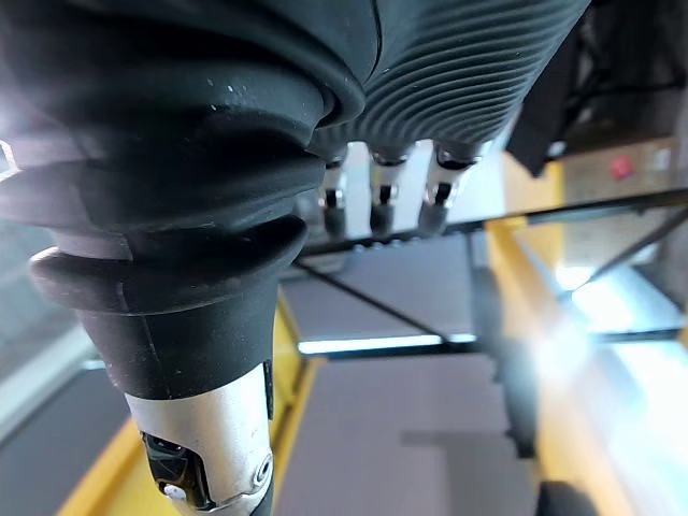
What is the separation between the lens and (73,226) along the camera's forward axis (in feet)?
0.17

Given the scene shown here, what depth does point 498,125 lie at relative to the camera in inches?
4.24

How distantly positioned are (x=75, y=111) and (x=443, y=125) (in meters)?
0.10

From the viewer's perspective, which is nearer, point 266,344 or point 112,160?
point 112,160

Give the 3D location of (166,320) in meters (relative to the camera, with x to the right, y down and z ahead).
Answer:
(-0.036, 0.011, 0.069)

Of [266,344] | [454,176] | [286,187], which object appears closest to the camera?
[286,187]

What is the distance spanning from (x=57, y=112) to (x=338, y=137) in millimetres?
83

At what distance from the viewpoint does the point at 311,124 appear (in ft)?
0.22

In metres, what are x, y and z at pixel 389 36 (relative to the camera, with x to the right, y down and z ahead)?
(0.011, -0.046, 0.064)

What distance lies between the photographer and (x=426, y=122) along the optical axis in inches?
3.97

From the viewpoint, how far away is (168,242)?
0.06 metres

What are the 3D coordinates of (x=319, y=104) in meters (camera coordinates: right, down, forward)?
(-0.003, -0.034, 0.066)

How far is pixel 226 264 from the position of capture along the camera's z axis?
0.208ft

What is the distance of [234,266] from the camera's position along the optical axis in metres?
0.06

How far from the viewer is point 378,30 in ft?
0.20

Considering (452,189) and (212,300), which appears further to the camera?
(452,189)

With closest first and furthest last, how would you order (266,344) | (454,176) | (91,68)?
(91,68) → (266,344) → (454,176)

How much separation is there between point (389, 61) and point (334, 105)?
1.7 cm

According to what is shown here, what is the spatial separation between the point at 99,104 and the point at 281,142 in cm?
2.8

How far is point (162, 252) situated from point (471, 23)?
7.7 cm

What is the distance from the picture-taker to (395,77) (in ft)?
0.27

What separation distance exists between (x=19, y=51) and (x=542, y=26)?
0.305 feet
